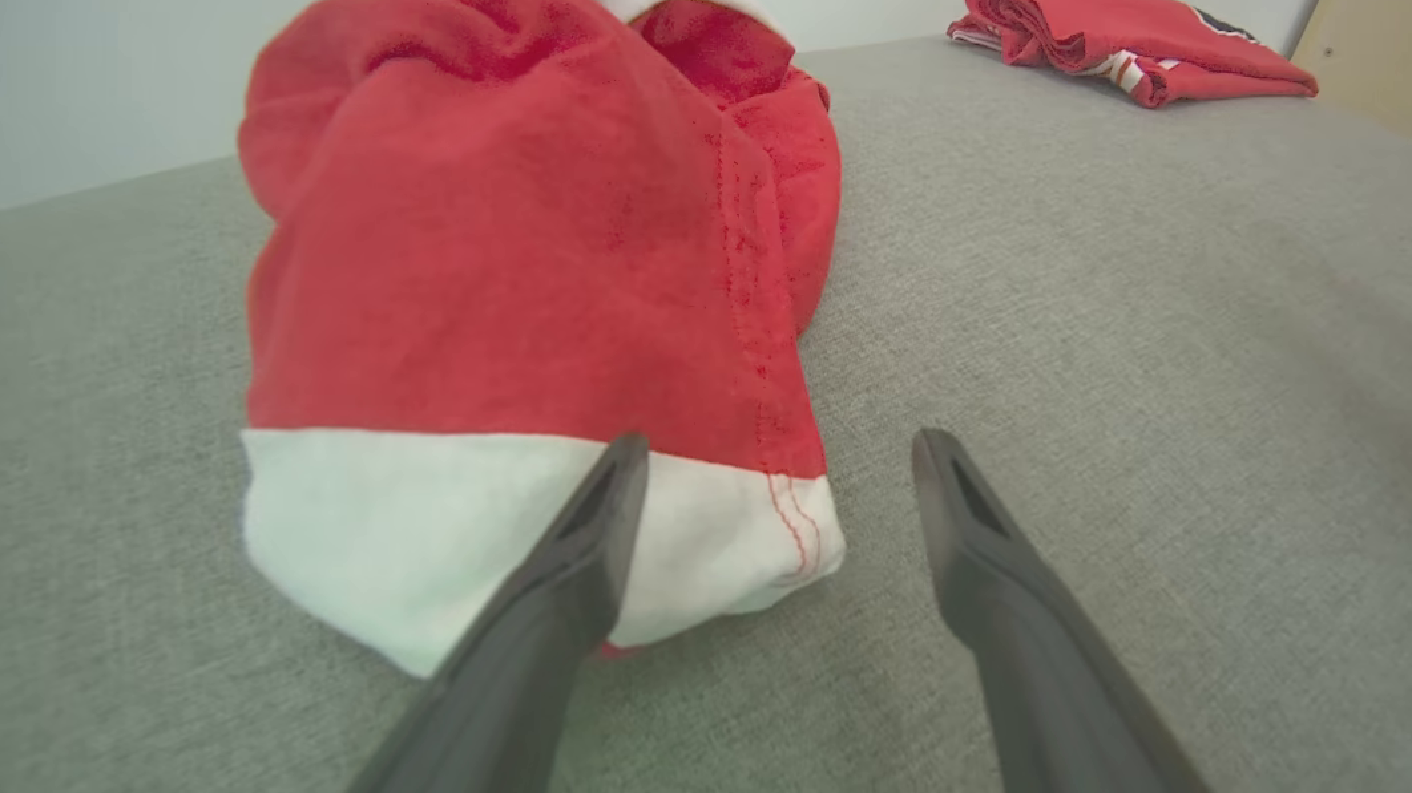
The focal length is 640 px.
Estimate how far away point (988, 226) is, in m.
0.242
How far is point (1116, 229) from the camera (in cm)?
25.1
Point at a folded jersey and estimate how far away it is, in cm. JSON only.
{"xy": [1117, 39], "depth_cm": 35.4}
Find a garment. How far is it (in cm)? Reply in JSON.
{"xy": [521, 261], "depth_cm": 11.0}
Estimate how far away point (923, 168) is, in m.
0.273
